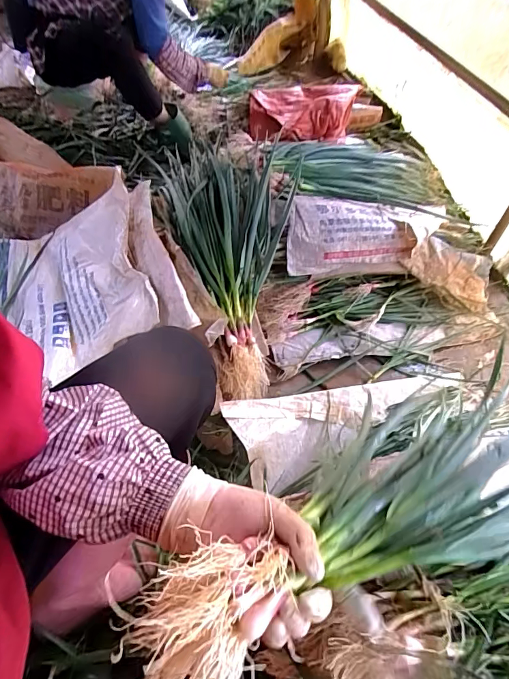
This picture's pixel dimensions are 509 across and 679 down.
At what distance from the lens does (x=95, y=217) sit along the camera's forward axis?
3.445ft

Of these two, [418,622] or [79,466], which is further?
[418,622]

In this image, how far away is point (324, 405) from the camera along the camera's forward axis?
0.87 meters

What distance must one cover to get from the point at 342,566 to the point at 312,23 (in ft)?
7.29

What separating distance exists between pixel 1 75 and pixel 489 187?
235.4cm

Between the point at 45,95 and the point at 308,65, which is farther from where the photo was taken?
the point at 308,65

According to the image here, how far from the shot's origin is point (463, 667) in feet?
1.20

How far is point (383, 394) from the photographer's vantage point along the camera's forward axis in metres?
0.90

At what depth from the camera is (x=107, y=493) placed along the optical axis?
0.31 metres

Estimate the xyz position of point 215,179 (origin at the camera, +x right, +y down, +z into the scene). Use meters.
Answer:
(-0.096, -0.384, 0.985)

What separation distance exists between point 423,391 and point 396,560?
68.0 cm

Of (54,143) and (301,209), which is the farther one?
(54,143)

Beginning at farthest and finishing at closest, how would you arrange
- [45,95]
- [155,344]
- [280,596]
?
[45,95]
[155,344]
[280,596]

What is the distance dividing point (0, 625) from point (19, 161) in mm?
1269

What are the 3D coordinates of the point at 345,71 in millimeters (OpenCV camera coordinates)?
(398, -1177, 1853)

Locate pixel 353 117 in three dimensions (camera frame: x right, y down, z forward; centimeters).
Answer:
(35.5, -79.7, 151.1)

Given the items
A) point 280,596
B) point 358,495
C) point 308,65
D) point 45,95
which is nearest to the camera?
point 280,596

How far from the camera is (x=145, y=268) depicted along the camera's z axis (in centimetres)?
89.0

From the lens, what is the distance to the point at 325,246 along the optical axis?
0.93m

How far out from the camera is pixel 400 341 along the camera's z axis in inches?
38.98

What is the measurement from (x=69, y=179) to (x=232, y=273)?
24.29 inches

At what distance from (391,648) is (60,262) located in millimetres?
1043

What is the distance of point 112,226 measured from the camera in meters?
1.02
